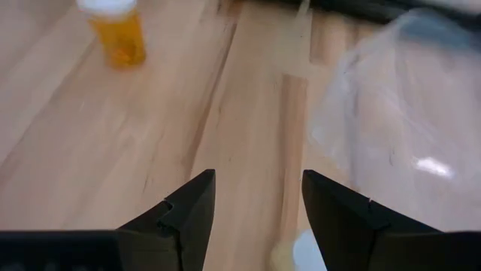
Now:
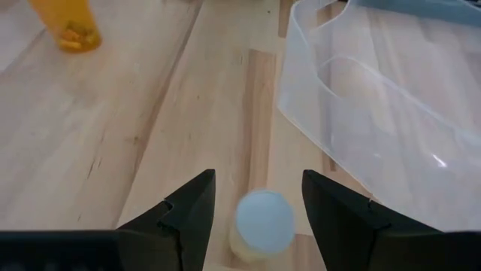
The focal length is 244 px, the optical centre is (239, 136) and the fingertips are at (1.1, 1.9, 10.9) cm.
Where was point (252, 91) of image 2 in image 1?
[286, 117]
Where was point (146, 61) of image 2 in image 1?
[188, 79]
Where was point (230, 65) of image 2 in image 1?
[266, 89]
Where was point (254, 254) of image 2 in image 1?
out of view
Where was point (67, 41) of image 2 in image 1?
[117, 55]
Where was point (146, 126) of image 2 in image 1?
[192, 148]
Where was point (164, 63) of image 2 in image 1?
[205, 83]
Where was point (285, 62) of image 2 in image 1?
[316, 89]
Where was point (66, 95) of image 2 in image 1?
[118, 111]
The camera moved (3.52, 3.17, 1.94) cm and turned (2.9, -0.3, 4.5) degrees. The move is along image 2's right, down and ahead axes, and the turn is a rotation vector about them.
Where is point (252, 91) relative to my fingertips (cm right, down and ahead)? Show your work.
In image 1: (286, 117)
Lens distortion: small
Corrected for the turn = (286, 117) rotated by (-2.9, 0.3, -4.5) degrees = (286, 126)
Shift in y = 126 - 91 = 35 px
Pixels from centre = 126 - 136 = -10 px
Depth = (focal length * move down - pixels from centre * move ahead) / shift = (244 * 3.17 - (-10) * 1.94) / 35 = (773.48 - (-19.4)) / 35 = 792.88 / 35 = 22.7 cm
Right of the camera = (x - centre x) * depth / focal length = (252 - 239) * 22.7 / 244 = 1.2 cm
Down from the camera = (y - centre y) * depth / focal length = (91 - 136) * 22.7 / 244 = -4.2 cm
Offset = (right, down, depth) - fingertips = (1.2, -4.2, 22.7) - (1.1, 1.9, 10.9) = (0.1, -6.1, 11.8) cm
Between the fingers? no
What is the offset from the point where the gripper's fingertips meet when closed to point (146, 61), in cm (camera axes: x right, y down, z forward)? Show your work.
In image 1: (188, 79)
Lens distortion: small
Corrected for the turn = (188, 79) rotated by (-2.9, 0.3, -4.5) degrees = (186, 96)
Shift in x = 186 - 146 = 40 px
Pixels from centre = 186 - 239 = -53 px
Depth = (focal length * move right - pixels from centre * move ahead) / shift = (244 * 3.52 - (-53) * 1.94) / 40 = (858.88 - (-102.82)) / 40 = 961.7 / 40 = 24.0 cm
Right of the camera = (x - centre x) * depth / focal length = (146 - 239) * 24.0 / 244 = -9.1 cm
Down from the camera = (y - centre y) * depth / focal length = (61 - 136) * 24.0 / 244 = -7.4 cm
Offset = (right, down, depth) - fingertips = (-9.1, -7.4, 24.0) - (1.1, 1.9, 10.9) = (-10.2, -9.3, 13.1) cm
Between the fingers? no
